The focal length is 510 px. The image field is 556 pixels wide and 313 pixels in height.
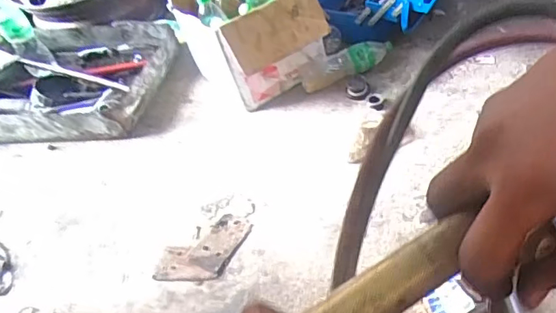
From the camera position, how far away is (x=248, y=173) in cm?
121.2

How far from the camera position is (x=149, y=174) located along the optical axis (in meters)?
1.285

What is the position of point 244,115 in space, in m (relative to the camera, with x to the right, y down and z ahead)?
(-0.072, -0.105, 1.343)

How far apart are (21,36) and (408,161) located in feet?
3.616

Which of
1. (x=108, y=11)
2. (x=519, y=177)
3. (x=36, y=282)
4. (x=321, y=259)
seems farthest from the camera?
(x=108, y=11)

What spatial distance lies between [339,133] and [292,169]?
0.460ft

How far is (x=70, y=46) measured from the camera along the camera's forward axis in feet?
5.391

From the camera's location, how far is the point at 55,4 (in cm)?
161.0

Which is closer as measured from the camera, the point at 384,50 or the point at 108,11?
the point at 384,50

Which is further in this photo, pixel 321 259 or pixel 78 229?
pixel 78 229

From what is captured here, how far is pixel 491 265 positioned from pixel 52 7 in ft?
5.366

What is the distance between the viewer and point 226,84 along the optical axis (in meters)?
1.410

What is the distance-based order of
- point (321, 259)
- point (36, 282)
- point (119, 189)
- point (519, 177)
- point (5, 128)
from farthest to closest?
point (5, 128)
point (119, 189)
point (36, 282)
point (321, 259)
point (519, 177)

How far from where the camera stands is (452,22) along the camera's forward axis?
4.735ft

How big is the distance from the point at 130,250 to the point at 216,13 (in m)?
0.558

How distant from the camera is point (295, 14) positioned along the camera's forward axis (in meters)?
1.195

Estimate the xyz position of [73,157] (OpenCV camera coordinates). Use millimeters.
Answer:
(-476, 0, 1398)

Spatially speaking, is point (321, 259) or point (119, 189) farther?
point (119, 189)

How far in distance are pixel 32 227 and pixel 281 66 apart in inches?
25.34

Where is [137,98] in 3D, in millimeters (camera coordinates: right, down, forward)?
(-331, -147, 1382)

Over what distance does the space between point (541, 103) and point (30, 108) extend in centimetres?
143.4

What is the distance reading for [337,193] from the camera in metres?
1.098

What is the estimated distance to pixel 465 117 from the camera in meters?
1.148
